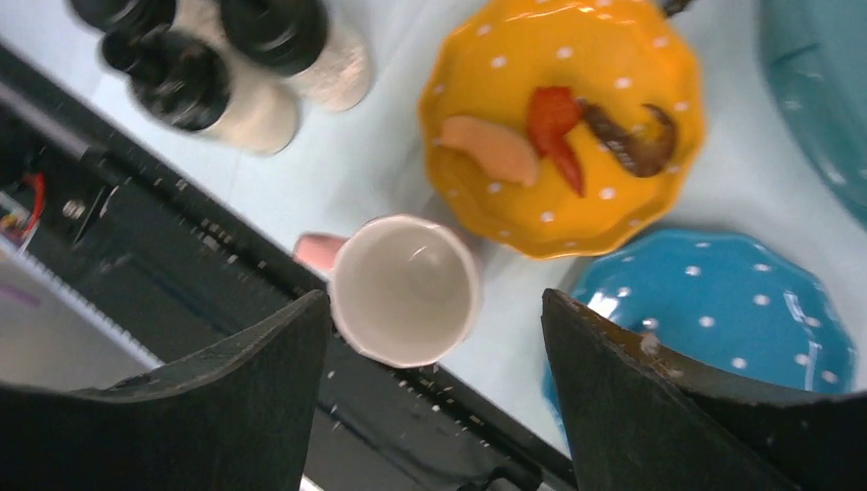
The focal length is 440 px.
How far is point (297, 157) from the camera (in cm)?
36.5
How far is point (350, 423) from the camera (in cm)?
36.1
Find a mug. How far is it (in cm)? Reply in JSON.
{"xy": [405, 291], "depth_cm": 32.9}
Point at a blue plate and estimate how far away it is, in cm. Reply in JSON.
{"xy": [693, 286], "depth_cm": 30.7}
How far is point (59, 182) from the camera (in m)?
0.393
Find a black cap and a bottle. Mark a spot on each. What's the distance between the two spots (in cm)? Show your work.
Black cap: at (275, 28), depth ≈ 24.6 cm
Bottle: at (206, 97), depth ≈ 26.3 cm
Offset across the image ≈ 5.9 cm
Depth offset = 26.3 − 24.6 = 1.7 cm
Total distance = √(offset across the image² + depth offset²) = √(5.9² + 1.7²) = 6.1 cm
